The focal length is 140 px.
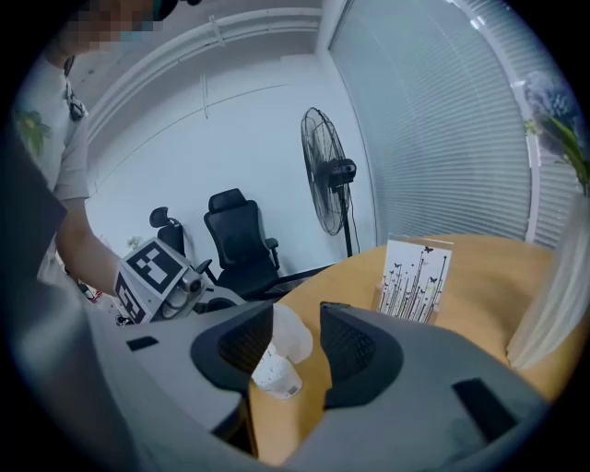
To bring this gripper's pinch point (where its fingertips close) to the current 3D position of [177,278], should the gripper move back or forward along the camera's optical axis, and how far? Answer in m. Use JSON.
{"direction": "forward", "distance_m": 0.023}

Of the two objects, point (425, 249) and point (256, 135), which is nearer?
point (425, 249)

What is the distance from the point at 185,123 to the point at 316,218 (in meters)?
1.859

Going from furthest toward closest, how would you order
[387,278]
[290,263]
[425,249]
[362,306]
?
[290,263] > [362,306] > [387,278] > [425,249]

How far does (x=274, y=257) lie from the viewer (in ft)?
3.885

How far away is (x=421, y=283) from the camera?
0.460ft

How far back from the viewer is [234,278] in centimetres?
111.2

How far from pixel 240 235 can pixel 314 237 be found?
76.2 cm

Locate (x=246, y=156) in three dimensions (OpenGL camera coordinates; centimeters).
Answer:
(-49.2, 76.6, -122.5)

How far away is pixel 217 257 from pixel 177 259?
153.4cm

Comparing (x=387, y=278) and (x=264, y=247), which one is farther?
(x=264, y=247)

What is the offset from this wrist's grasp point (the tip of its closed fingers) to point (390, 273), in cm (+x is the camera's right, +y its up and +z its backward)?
(14.6, -0.6, -7.3)

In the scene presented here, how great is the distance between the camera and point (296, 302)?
0.281 m

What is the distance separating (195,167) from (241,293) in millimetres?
1358

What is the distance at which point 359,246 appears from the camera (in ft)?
4.454

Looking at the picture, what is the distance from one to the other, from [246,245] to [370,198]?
1.279m

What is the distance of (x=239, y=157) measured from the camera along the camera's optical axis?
48.12 inches

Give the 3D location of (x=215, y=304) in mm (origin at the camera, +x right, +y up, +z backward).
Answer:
(-115, -101, -169)

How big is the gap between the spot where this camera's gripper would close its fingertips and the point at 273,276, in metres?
1.000

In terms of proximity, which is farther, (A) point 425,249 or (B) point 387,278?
(B) point 387,278

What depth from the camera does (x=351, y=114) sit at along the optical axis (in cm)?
103.5

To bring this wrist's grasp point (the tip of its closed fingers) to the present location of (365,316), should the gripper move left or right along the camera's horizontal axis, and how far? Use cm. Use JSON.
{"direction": "right", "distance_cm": 5.1}

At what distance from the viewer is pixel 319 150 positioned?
0.819 metres

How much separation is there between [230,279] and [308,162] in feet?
3.869

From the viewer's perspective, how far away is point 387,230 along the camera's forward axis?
1.088 meters

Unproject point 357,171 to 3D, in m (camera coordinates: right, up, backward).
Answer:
(0.568, 0.581, -1.181)

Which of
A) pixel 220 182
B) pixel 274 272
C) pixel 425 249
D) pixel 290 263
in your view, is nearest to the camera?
pixel 425 249
